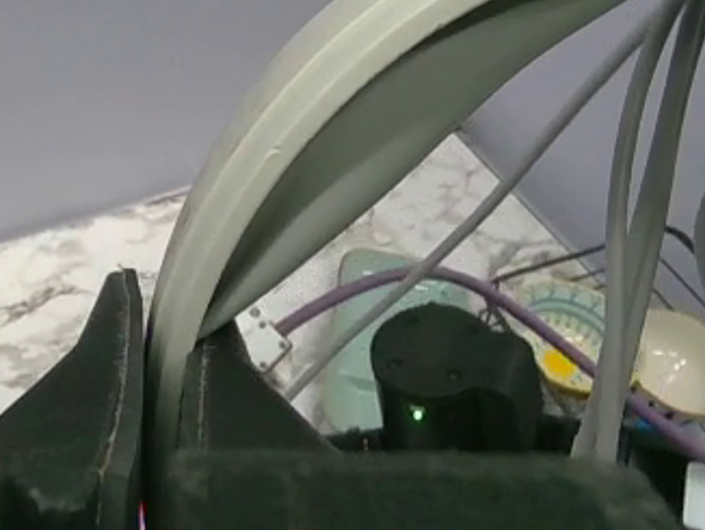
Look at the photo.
pixel 695,178 depth value: 0.91m
farther from lens, pixel 202,85 or pixel 111,364: pixel 202,85
pixel 57,234 depth value: 0.83m
camera-to-pixel 617,83 distance: 0.95m
pixel 135,215 observed depth: 0.87m
